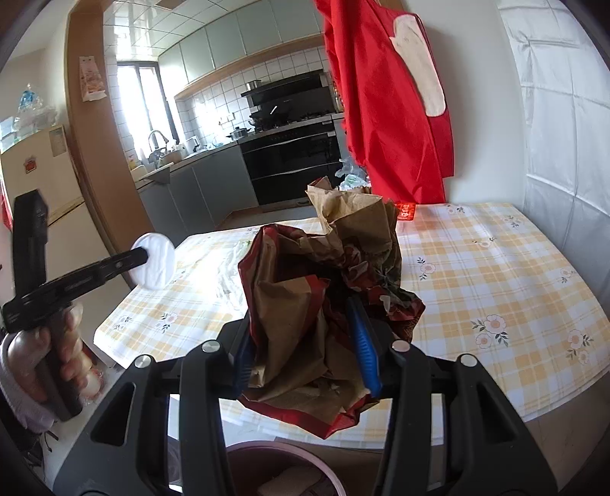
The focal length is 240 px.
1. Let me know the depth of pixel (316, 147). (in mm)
1943 millimetres.
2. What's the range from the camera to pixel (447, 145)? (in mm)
484 millimetres.
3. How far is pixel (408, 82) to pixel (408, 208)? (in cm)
32.7 centimetres.
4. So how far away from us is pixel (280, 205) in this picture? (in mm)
2294 millimetres.
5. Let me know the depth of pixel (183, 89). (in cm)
201.5 centimetres.
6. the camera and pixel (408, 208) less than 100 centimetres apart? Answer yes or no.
Yes.
